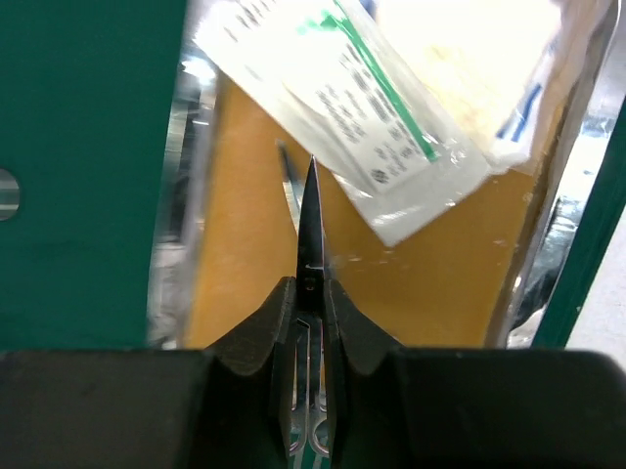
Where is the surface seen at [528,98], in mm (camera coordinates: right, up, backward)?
(93, 57, -162)

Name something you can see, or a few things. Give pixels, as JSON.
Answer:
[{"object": "ring-handled clamp", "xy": [311, 230]}]

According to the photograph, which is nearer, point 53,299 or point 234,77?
point 234,77

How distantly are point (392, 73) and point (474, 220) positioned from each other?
0.081 m

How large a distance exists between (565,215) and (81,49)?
0.244 meters

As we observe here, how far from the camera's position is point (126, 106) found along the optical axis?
0.187 meters

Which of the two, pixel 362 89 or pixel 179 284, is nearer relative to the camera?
pixel 362 89

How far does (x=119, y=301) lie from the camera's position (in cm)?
20.6

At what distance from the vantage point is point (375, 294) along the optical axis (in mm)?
198

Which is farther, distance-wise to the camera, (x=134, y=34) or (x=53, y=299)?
(x=53, y=299)

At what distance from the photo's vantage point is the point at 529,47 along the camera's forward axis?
15.3 cm

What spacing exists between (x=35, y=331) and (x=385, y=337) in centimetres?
21.2

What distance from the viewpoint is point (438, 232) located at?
190 mm

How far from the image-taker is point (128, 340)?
21.0 cm

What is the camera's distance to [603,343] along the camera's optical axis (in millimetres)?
203

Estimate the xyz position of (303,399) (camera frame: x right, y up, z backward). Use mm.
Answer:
(-3, -60, -139)

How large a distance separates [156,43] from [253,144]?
0.066 metres

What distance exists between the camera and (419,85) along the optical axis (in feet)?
0.525
